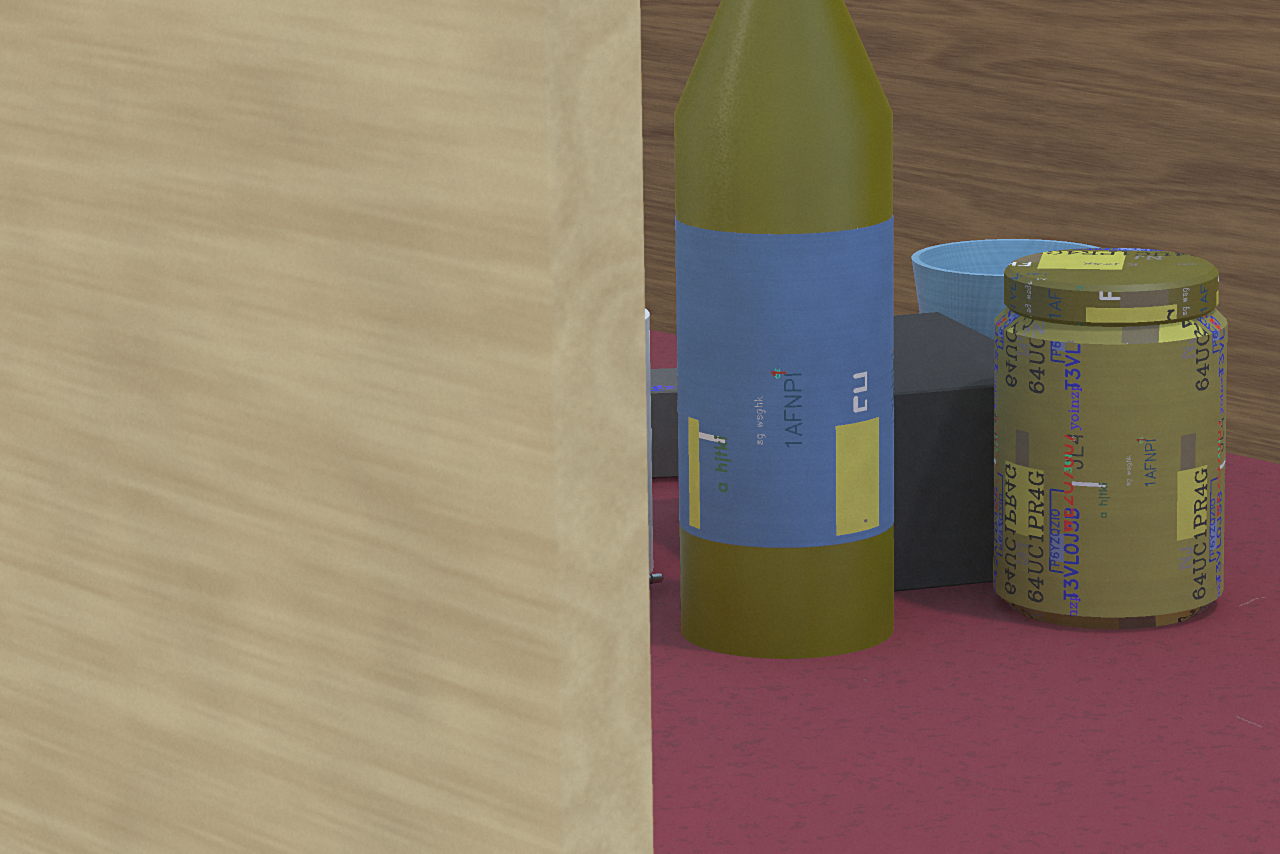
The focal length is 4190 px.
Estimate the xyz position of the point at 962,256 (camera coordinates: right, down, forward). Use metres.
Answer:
(0.135, -0.071, 1.755)

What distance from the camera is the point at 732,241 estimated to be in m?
1.432

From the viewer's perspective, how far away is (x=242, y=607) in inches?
29.84

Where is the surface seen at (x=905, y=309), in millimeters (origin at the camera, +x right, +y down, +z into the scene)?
(135, -60, 2128)

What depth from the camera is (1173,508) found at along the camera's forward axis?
4.852 ft

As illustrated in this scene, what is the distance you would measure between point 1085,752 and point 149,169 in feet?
2.135

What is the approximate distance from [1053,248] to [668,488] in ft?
0.640

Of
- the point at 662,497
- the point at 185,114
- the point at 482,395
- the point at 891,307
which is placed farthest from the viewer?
the point at 662,497

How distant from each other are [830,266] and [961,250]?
0.331m

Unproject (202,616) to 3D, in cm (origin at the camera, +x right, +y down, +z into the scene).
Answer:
(-8.0, 3.5, 76.8)

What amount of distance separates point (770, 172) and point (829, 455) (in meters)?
0.101

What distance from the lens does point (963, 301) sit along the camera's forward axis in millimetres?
1692

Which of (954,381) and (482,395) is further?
(954,381)

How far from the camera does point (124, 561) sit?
30.93 inches

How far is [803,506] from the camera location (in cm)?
144.7

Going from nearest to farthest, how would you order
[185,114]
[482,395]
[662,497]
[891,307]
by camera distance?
[482,395]
[185,114]
[891,307]
[662,497]

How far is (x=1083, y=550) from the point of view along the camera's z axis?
4.855 feet

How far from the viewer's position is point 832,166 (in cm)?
142.4

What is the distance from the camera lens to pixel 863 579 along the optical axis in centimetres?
146.4

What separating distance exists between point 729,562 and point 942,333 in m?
0.211

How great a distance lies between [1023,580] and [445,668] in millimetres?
802

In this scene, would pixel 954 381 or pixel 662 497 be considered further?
pixel 662 497

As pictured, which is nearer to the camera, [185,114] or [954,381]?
[185,114]
